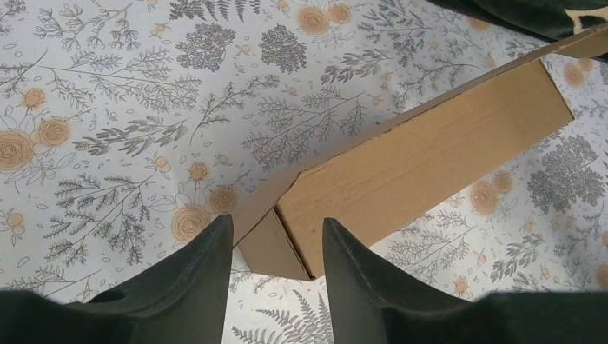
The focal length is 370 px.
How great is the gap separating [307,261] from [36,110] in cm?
31.4

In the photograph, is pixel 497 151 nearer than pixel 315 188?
No

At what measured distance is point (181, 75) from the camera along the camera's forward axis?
40.1 cm

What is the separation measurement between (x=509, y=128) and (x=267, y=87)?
0.825 feet

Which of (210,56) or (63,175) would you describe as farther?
(210,56)

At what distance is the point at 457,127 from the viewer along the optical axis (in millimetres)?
267

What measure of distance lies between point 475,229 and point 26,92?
526 millimetres

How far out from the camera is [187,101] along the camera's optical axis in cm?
39.7

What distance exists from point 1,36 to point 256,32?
0.853 ft

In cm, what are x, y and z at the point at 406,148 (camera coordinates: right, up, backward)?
(6.7, 1.5, -24.9)

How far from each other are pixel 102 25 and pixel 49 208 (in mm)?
198

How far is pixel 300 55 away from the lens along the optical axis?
0.453 meters

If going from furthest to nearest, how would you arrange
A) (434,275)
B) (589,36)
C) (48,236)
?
(434,275) > (48,236) > (589,36)

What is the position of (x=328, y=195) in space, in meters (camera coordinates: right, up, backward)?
(0.015, -0.014, -0.225)

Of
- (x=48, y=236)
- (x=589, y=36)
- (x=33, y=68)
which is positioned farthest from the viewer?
(x=33, y=68)

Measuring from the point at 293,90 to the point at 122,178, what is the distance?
0.693ft

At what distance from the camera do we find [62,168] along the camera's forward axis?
0.344m

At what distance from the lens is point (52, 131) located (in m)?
0.348

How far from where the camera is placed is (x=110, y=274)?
1.111ft

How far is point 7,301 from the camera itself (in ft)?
0.105

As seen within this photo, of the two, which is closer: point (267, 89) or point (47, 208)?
point (47, 208)

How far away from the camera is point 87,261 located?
0.334 m

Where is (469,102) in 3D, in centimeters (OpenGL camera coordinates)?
(11.9, 5.0, -27.5)
